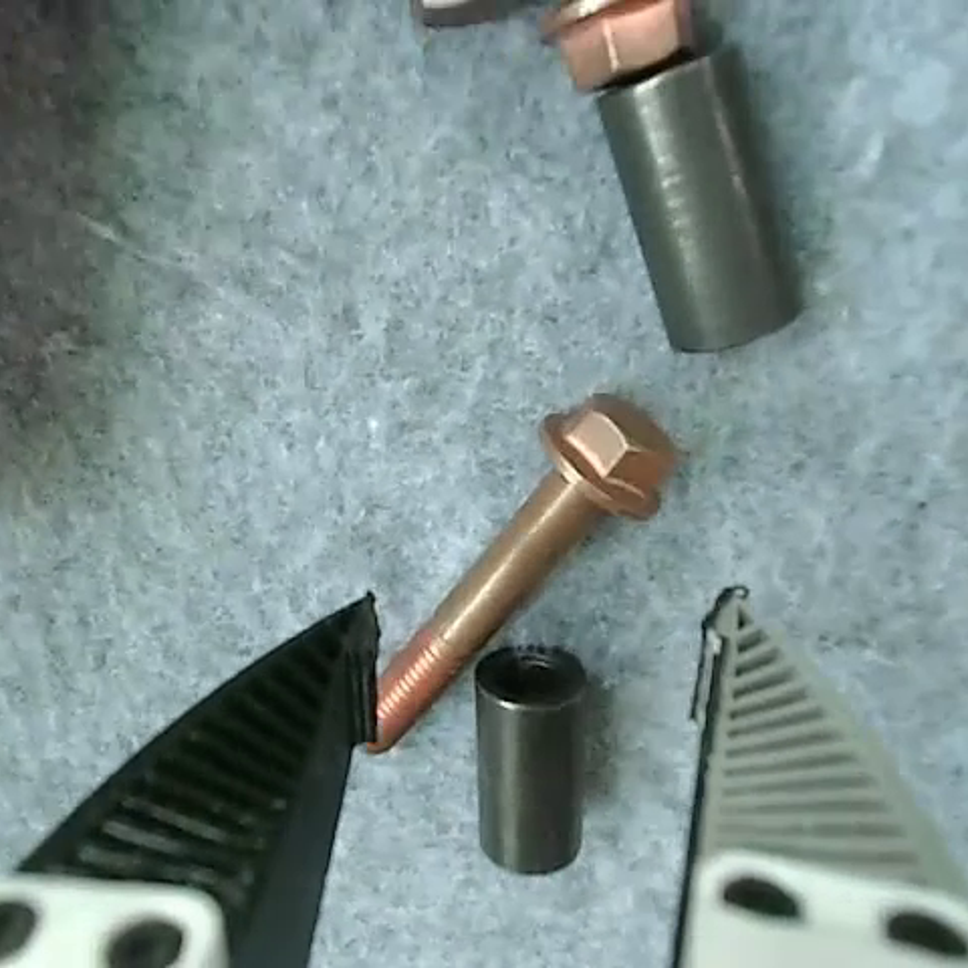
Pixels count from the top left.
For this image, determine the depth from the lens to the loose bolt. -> 0.138 m.
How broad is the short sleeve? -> 0.017 m.
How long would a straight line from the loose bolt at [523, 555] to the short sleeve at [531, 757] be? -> 0.033 m.
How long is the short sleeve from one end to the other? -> 0.038 m.
